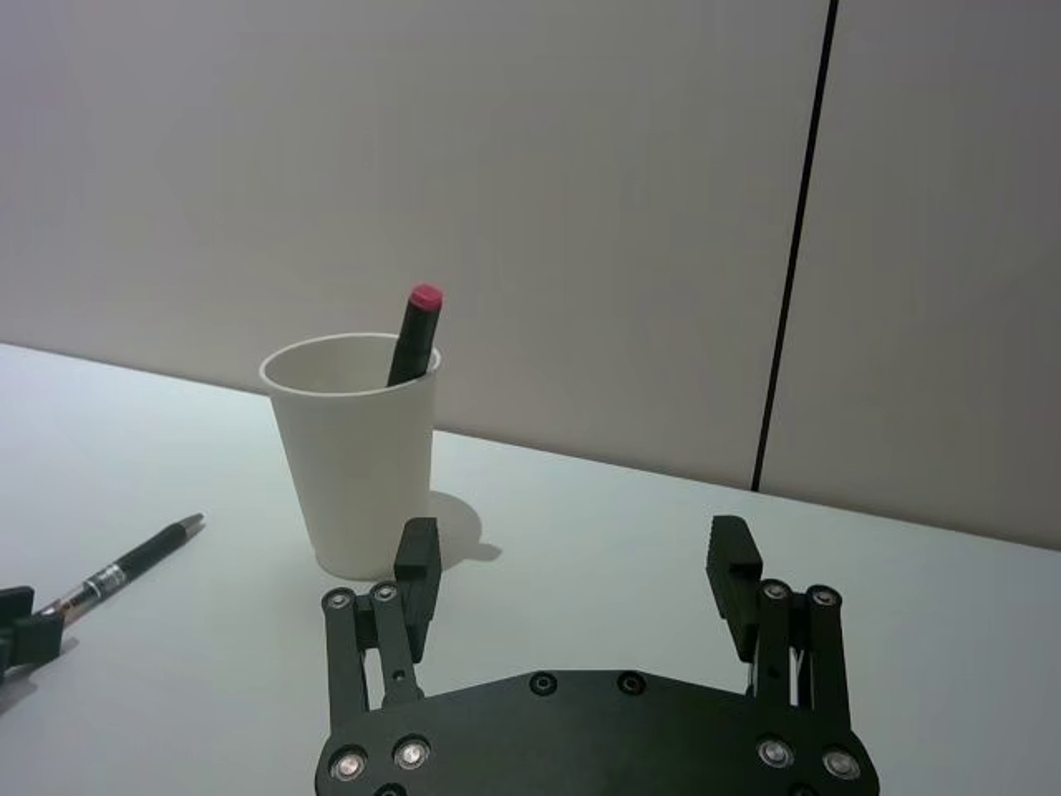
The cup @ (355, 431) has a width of 7 cm.
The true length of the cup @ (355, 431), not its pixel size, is 13 cm.
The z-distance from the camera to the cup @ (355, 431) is 29 cm.
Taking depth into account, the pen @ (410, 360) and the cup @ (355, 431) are 4 cm apart.
